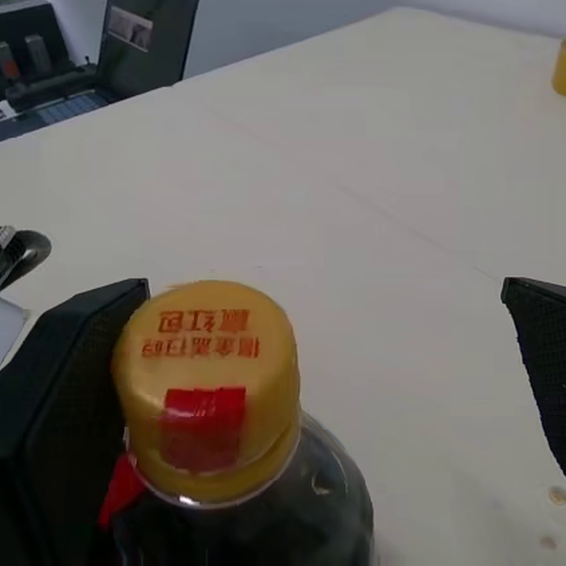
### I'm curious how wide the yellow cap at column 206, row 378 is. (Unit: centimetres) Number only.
2.6

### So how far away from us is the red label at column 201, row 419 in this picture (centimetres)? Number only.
7.1

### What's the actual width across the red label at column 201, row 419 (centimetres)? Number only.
1.1

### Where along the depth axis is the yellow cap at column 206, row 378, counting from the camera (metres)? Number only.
0.075

